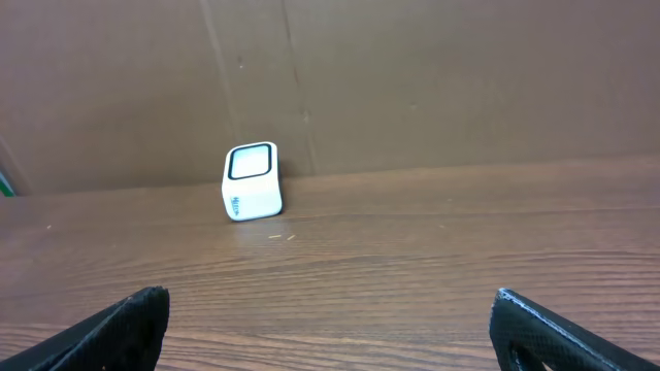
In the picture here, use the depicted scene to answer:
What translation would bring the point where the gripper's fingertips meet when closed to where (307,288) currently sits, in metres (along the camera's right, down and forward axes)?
(-0.021, 0.082, 0.283)

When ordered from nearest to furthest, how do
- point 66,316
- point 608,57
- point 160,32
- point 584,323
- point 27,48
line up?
point 584,323
point 66,316
point 608,57
point 160,32
point 27,48

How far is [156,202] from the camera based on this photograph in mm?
665

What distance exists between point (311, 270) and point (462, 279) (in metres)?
0.17

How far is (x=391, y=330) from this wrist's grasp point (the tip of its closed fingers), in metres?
0.24

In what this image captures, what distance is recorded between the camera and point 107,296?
41.6 centimetres

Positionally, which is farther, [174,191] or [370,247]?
[174,191]

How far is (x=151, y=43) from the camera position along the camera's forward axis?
24.00 inches

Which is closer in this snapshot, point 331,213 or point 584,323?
point 584,323

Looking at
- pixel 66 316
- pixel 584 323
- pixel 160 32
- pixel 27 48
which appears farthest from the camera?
pixel 27 48

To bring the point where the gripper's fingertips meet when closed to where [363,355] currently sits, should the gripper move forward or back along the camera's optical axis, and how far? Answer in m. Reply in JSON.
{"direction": "forward", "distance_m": 0.195}

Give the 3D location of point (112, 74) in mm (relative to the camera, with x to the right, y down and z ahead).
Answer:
(-421, -216, 652)

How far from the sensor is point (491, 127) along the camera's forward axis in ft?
1.86

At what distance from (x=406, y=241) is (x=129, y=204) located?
0.56 meters

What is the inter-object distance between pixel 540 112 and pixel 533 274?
32.0cm

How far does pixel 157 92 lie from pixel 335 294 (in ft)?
1.77

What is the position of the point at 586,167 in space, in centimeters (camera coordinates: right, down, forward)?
(41.6, -2.7, 53.2)

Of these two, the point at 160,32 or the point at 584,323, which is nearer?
the point at 584,323

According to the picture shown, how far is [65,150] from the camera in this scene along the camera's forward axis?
0.76 meters

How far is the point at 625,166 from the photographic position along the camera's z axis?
0.51 meters

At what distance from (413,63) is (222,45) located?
33.1 centimetres

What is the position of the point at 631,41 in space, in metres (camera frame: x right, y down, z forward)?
(0.439, -0.206, 0.479)

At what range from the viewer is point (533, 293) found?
32.2 centimetres

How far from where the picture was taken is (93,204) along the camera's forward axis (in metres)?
0.71

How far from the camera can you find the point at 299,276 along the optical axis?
396mm

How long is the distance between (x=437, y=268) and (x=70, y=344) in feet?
1.19

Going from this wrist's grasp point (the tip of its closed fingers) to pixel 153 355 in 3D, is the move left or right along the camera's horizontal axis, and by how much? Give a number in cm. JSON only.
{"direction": "left", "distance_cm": 4.6}
